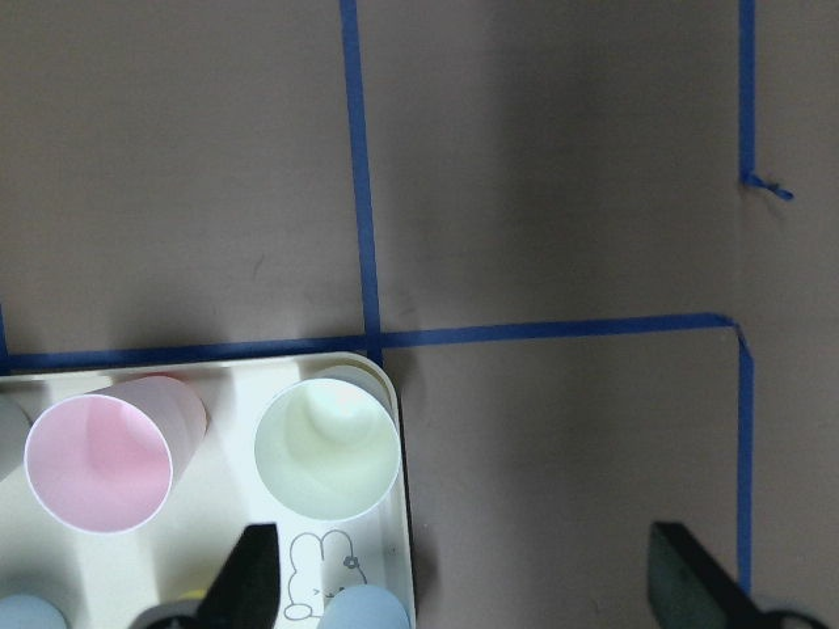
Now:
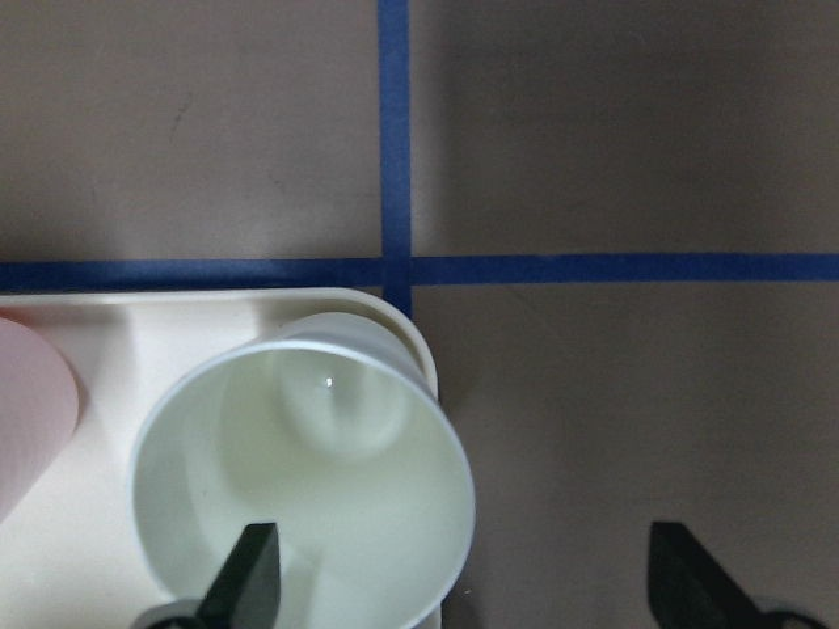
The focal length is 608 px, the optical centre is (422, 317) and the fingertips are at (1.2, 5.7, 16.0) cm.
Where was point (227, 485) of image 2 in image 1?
[290, 455]
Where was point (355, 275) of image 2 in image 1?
[352, 345]
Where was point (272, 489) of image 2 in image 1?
[312, 459]
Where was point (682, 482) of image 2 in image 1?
[543, 453]
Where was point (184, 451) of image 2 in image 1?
[270, 436]
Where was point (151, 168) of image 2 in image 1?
[243, 294]
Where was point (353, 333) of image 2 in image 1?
[349, 376]
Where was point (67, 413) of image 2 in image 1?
[201, 427]
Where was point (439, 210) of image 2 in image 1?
[394, 307]
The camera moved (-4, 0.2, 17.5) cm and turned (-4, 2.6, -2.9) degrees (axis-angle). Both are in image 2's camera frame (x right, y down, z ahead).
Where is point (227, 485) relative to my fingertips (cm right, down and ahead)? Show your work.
In image 1: (290, 455)
Lens distortion: small
Without the rotation = (290, 455) rotated by (4, -2.6, 2.9) degrees = (257, 405)
Disparity in y = 405 − 485 = -80 px
Pixels from centre = 405 − 317 = 88 px
Depth = (focal length × move down − pixels from centre × move ahead) ÷ disparity = (608 × 0.2 − 88 × 17.5) ÷ (-80) = (121.6 − 1540) ÷ (-80) = -1418.4 ÷ (-80) = 17.7 cm
Right of the camera = (x − centre x) × depth ÷ focal length = (227 − 422) × 17.7 ÷ 608 = -5.7 cm
Down from the camera = (y − centre y) × depth ÷ focal length = (485 − 317) × 17.7 ÷ 608 = 4.9 cm
From the fingertips = (right, down, depth) − fingertips = (-5.7, 4.9, 17.7) − (1.2, 5.7, 16.0) = (-6.9, -0.8, 1.7) cm
Between the fingers? no
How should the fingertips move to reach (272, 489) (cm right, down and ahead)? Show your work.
In image 1: (312, 459)
Lens distortion: small
Without the rotation = (312, 459) rotated by (4, -2.6, 2.9) degrees = (279, 410)
Disparity in y = 410 − 489 = -79 px
Pixels from centre = 410 − 317 = 93 px
Depth = (focal length × move down − pixels from centre × move ahead) ÷ disparity = (608 × 0.2 − 93 × 17.5) ÷ (-79) = (121.6 − 1627.5) ÷ (-79) = -1505.9 ÷ (-79) = 19.1 cm
Right of the camera = (x − centre x) × depth ÷ focal length = (272 − 422) × 19.1 ÷ 608 = -4.7 cm
Down from the camera = (y − centre y) × depth ÷ focal length = (489 − 317) × 19.1 ÷ 608 = 5.4 cm
From the fingertips = (right, down, depth) − fingertips = (-4.7, 5.4, 19.1) − (1.2, 5.7, 16.0) = (-5.9, -0.3, 3.1) cm
Between the fingers? no
